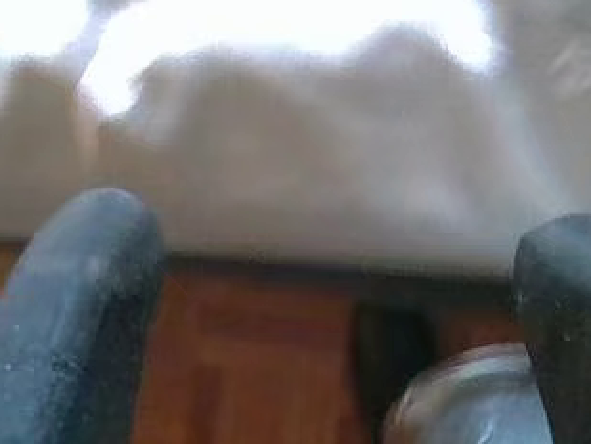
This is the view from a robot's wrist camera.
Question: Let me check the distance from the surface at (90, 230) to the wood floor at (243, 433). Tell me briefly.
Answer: About 61.4 cm apart.

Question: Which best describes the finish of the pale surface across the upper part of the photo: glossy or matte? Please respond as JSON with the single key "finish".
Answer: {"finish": "glossy"}

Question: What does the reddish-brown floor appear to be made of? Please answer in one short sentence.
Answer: The floor appears to be made of wood.

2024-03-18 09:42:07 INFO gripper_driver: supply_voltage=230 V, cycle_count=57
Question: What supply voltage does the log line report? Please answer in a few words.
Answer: 230 V

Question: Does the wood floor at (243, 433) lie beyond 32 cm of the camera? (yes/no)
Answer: Yes.

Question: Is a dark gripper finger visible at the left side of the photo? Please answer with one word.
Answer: Yes

